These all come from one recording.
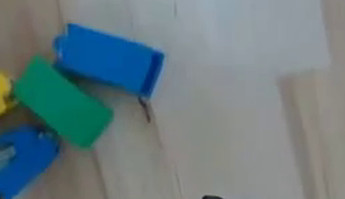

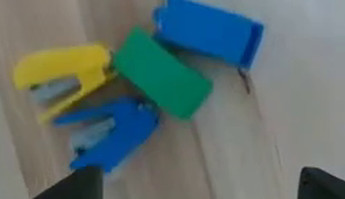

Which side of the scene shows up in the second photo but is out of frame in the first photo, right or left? left
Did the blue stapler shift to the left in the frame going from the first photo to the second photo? no
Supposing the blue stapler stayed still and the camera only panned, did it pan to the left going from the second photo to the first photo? no
